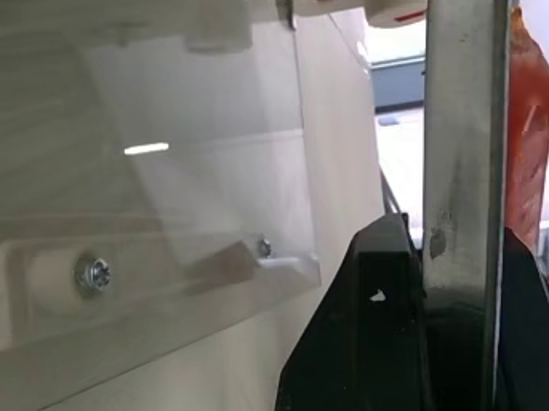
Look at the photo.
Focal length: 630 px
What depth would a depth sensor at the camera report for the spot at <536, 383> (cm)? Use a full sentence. From the viewpoint of this photo, the spot at <536, 383> is 5.8 cm away.
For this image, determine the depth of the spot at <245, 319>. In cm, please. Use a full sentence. The photo places the spot at <245, 319> at a depth of 28.6 cm.
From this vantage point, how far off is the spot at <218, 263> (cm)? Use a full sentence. In this image, the depth of the spot at <218, 263> is roughly 26.4 cm.
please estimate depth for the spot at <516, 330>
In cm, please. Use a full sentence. The estimated depth of the spot at <516, 330> from the camera is 6.4 cm.
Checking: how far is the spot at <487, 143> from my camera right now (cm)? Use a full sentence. The spot at <487, 143> sits 6.2 cm from the camera.
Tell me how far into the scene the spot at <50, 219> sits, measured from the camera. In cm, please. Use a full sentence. The spot at <50, 219> appears at a camera distance of 16.7 cm.
